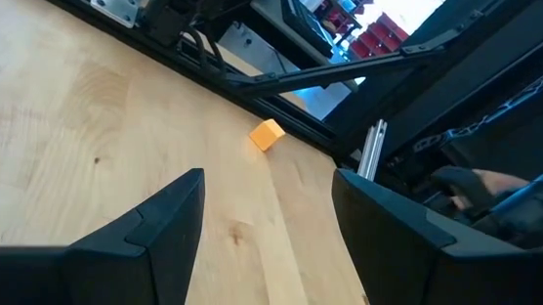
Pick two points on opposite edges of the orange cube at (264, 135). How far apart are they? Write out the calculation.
True span ~ 4.0 cm
Endpoints: (255, 144), (277, 124)
Span in the image = sqrt((277 - 255)**2 + (144 - 124)**2) = 30 px
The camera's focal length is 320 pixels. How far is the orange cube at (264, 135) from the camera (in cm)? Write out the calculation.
Depth = focal length * true span / span in the image = 320 * 4.0 / 30 = 42.7 cm
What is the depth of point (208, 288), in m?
0.223
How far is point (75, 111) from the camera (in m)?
0.256
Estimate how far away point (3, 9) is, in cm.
28.0
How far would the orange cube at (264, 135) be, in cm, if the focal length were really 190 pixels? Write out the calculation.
Depth = focal length * true span / span in the image = 190 * 4.0 / 30 = 25.3 cm
